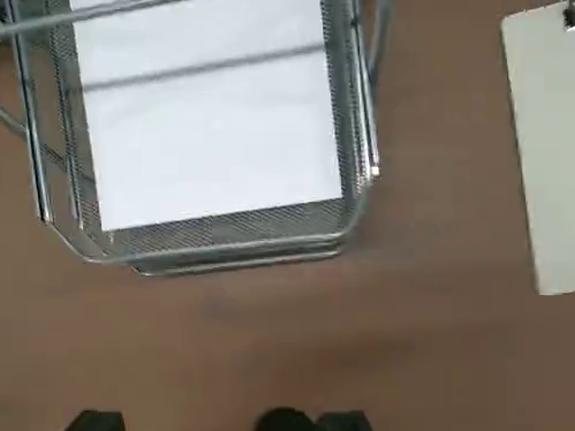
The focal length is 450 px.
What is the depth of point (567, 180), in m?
0.484
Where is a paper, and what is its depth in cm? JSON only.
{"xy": [209, 112], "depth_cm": 37.4}
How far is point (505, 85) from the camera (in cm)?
48.4
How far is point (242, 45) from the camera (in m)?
0.364
